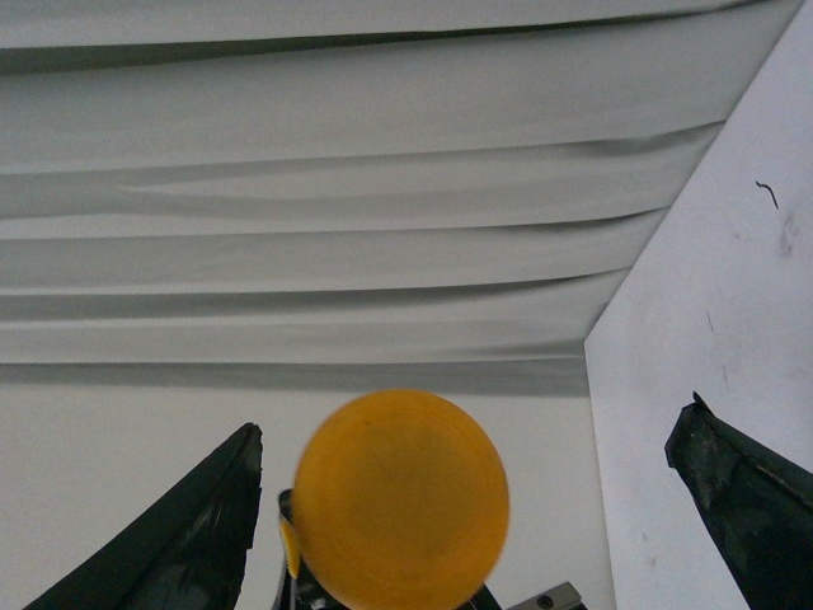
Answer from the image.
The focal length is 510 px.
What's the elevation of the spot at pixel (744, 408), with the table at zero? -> around 0.000 m
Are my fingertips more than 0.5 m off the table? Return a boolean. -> false
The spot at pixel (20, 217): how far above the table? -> around 0.619 m
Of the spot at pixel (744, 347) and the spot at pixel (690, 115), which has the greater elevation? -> the spot at pixel (690, 115)
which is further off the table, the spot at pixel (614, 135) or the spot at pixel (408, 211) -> the spot at pixel (408, 211)
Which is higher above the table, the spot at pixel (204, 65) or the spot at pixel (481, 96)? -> the spot at pixel (204, 65)
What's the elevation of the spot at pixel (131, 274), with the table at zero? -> around 0.580 m
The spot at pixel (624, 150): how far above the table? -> around 0.081 m
